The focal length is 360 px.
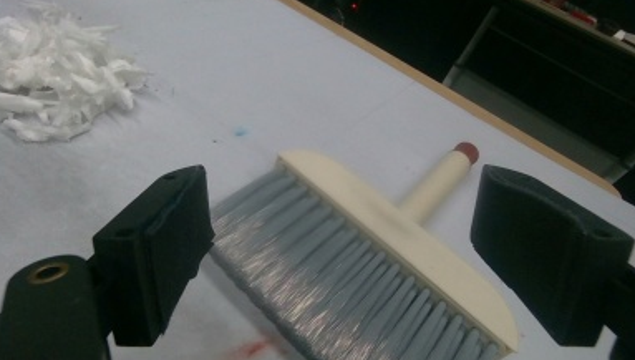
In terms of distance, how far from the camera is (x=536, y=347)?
0.206 metres

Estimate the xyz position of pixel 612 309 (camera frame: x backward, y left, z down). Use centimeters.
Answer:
(-6.8, -5.5, 2.4)

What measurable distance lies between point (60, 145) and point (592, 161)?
1770 mm

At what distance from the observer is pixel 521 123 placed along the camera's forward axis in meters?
1.542

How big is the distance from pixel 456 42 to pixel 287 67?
1.446 meters

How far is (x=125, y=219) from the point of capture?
7.0 cm

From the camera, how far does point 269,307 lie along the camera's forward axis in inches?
6.39

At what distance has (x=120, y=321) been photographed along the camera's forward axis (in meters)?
0.068

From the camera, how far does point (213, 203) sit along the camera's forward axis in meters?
0.202

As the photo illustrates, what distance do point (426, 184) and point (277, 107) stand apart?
0.135 m

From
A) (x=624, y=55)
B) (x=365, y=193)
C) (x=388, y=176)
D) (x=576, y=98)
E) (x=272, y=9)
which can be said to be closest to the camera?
(x=365, y=193)

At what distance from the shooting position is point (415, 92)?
418 millimetres

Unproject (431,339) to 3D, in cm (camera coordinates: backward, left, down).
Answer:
(-16.9, -5.3, 7.4)

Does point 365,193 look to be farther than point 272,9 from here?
No

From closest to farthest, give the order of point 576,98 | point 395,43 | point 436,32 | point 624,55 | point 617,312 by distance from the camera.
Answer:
1. point 617,312
2. point 624,55
3. point 576,98
4. point 436,32
5. point 395,43

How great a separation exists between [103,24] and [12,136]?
0.159 meters

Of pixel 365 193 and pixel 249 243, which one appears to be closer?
pixel 249 243

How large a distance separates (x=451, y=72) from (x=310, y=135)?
151.6 cm

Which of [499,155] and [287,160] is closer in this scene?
[287,160]

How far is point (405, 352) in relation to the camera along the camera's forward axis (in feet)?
0.526

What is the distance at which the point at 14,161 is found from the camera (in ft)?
0.583

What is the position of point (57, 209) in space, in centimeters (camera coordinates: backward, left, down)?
(-16.7, 12.3, 1.4)

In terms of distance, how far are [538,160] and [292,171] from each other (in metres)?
0.305
